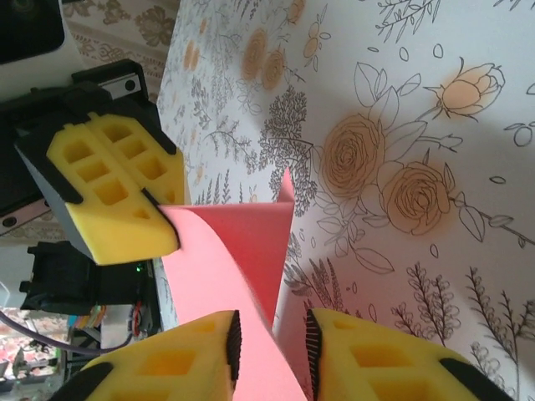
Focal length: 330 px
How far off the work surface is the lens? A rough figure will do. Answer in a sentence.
The camera is at 11 cm.

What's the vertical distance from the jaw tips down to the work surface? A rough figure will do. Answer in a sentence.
The tips are 5 cm up.

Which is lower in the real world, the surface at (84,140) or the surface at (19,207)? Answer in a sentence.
The surface at (84,140) is lower.

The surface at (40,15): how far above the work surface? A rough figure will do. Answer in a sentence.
Its height is 13 cm.

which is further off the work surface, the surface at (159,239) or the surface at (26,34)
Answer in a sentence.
It's the surface at (26,34).

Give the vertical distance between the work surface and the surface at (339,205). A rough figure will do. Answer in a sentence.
Its height is 0 cm.

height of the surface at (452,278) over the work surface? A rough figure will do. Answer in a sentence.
Its height is 0 cm.

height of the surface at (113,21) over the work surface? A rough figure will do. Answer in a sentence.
It's 9 cm up.

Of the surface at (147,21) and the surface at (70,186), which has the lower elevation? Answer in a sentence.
It's the surface at (147,21).

